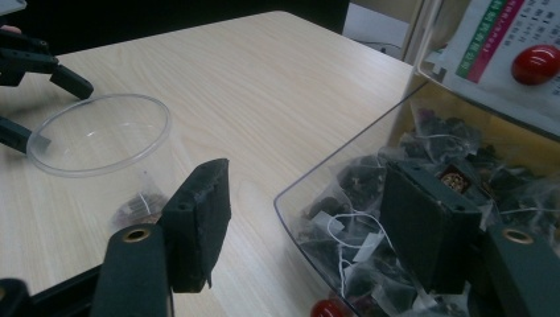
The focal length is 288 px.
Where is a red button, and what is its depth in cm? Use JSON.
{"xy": [535, 63], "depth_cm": 12.4}
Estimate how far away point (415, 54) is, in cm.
157.7
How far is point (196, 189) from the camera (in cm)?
7.7
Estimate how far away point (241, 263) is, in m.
0.200
